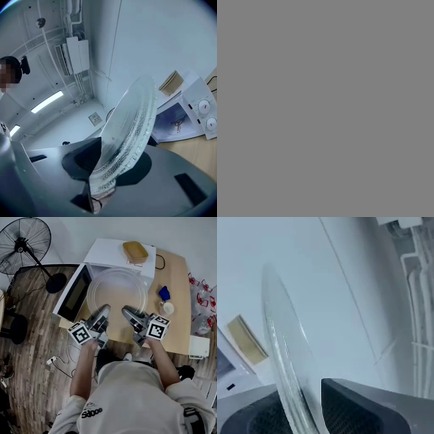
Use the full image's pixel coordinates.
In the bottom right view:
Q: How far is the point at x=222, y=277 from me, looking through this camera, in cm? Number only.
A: 81.1
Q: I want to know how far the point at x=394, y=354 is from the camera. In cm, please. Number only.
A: 258.7
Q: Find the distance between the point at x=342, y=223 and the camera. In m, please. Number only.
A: 1.383
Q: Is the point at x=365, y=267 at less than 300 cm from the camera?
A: yep
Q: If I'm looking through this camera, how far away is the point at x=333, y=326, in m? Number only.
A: 1.522
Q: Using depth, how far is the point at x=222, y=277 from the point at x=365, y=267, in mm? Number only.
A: 1577
